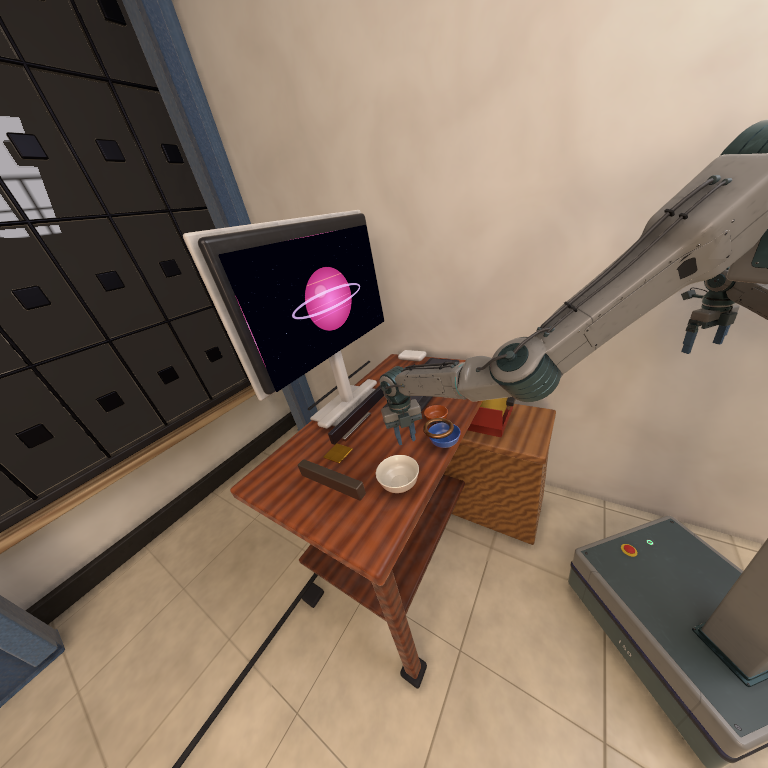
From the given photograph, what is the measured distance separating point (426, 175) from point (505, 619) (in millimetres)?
1862

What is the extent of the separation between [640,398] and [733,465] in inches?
16.56

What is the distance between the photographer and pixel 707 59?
750 mm

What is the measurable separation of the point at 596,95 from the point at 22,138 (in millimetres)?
2165

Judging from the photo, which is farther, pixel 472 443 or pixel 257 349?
pixel 472 443

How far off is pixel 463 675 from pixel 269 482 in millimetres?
1001

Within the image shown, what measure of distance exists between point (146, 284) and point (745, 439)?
2.83 metres

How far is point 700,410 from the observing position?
1.13 metres

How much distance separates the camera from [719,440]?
1.14m

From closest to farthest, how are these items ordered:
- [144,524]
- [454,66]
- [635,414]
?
[454,66]
[635,414]
[144,524]

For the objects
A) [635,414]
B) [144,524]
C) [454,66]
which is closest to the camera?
[454,66]

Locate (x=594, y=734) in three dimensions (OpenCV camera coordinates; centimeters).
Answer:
(65.0, 108.3, 89.7)

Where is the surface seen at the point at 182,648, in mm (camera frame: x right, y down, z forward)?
(-904, 1186, 1303)

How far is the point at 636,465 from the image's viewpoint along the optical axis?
1360 millimetres

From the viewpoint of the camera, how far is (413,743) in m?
0.95

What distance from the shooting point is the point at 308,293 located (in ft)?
3.28

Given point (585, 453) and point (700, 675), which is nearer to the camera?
point (700, 675)

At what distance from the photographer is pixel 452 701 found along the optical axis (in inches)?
39.84

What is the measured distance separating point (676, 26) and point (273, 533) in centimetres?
250.6

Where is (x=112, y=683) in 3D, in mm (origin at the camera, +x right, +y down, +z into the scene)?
(-1157, 1276, 1237)

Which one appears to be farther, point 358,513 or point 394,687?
point 394,687

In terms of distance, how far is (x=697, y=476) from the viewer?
1247mm

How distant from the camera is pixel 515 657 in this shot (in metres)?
1.08
